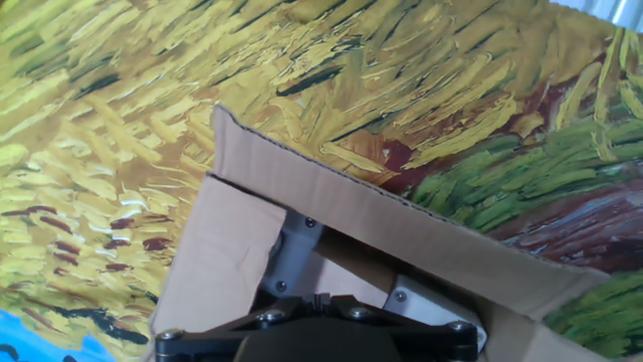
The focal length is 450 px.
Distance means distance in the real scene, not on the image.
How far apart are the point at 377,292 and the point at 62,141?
332 millimetres

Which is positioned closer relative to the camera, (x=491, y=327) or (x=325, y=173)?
(x=325, y=173)

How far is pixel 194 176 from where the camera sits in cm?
41.8

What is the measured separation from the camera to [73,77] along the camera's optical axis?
0.431 meters

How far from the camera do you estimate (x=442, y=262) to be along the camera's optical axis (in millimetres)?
242

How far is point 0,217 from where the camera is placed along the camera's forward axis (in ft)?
1.454

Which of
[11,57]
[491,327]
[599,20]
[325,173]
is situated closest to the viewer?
[325,173]

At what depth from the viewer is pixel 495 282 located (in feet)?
0.778

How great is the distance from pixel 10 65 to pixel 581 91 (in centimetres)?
51.9

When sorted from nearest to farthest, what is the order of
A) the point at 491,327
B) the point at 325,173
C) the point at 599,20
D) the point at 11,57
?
1. the point at 325,173
2. the point at 491,327
3. the point at 599,20
4. the point at 11,57

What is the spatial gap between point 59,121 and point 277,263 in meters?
0.267

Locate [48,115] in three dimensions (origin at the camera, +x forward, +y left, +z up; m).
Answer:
(0.435, 0.263, 0.059)

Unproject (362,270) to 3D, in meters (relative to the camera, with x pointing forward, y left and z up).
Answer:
(0.316, -0.026, -0.066)

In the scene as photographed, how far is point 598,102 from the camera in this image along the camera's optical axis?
37.5cm

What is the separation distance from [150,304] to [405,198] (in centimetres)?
25.6

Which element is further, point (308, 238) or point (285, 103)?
point (285, 103)

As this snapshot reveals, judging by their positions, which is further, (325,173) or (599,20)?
(599,20)

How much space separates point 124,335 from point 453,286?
1.005 feet

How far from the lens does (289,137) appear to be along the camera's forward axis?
0.407 m

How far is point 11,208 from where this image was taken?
17.39 inches

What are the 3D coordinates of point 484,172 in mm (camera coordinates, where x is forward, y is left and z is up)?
(387, -136, 4)

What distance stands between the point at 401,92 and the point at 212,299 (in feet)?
0.761

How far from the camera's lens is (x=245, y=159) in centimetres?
24.7
